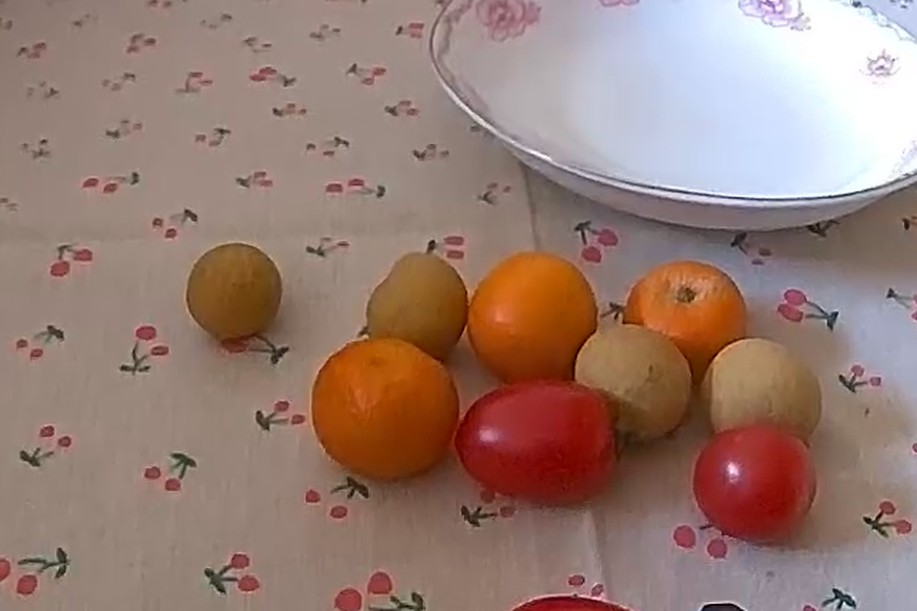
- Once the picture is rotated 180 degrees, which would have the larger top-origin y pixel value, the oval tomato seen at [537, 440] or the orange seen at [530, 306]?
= the orange
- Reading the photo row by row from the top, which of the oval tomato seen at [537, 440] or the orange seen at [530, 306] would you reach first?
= the orange
